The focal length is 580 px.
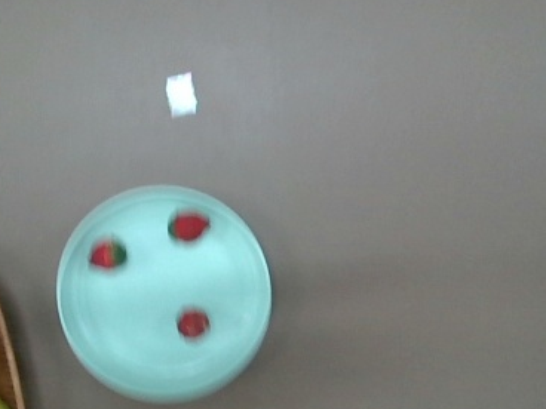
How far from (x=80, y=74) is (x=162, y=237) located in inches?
6.73

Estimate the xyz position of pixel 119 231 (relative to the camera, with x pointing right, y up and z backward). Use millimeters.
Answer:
(-146, -26, -539)

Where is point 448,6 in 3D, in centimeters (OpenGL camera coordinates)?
(16.5, 18.7, -55.7)

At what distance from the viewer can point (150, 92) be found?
21.23 inches

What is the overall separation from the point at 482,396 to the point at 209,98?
403mm

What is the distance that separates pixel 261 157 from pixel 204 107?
0.072m

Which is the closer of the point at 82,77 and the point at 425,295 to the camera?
the point at 82,77

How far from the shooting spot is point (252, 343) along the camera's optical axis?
0.538m

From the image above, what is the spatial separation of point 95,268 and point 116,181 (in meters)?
0.085

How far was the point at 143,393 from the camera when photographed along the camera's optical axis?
1.766 ft

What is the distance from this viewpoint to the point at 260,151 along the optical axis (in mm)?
552

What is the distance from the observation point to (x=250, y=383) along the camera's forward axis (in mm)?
565

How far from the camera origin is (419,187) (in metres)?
0.566

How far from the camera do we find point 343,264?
56.5cm

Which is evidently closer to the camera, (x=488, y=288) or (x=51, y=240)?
(x=51, y=240)

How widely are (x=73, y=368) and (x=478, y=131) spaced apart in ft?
1.500

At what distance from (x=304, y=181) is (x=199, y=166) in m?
0.102

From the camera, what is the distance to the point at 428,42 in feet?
1.828

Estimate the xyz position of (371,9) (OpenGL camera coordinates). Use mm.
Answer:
(92, 183, -551)

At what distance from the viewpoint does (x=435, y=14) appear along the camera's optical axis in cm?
55.6
